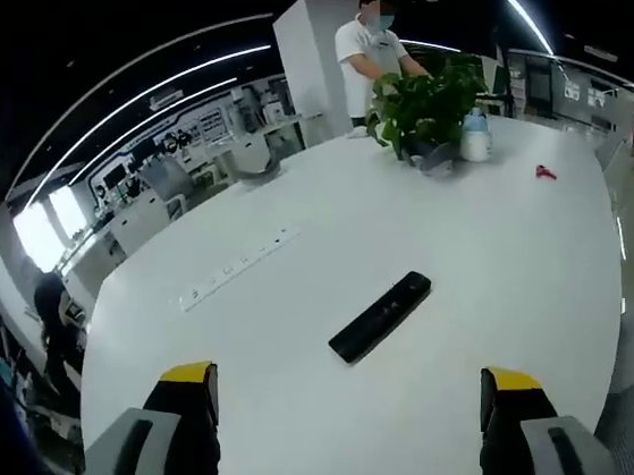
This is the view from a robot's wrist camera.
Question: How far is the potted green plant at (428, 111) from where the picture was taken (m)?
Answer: ~0.54 m

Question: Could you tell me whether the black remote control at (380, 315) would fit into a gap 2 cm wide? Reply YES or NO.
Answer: NO

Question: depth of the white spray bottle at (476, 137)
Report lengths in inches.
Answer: ~22 in

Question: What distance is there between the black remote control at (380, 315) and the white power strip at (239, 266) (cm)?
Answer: ~30 cm

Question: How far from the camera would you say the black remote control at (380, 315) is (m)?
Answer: ~0.28 m

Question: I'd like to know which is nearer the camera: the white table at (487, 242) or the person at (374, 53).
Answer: the white table

